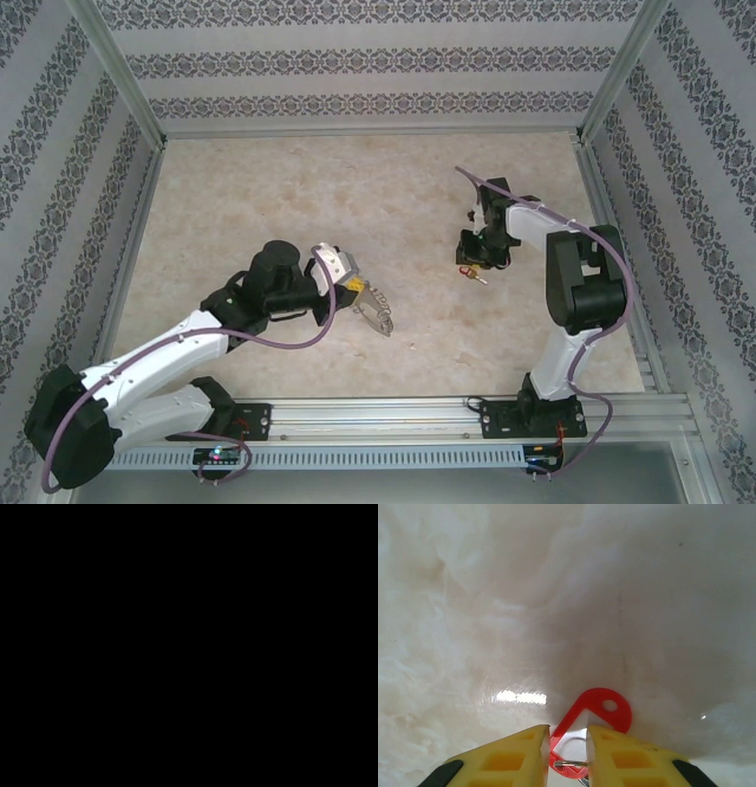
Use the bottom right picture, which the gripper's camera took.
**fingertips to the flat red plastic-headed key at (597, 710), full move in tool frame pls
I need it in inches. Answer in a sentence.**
The displacement from the fingertips to the flat red plastic-headed key at (597, 710) in the end-effector frame is 0.4 inches to the right, 0.4 inches up and 0.1 inches forward.

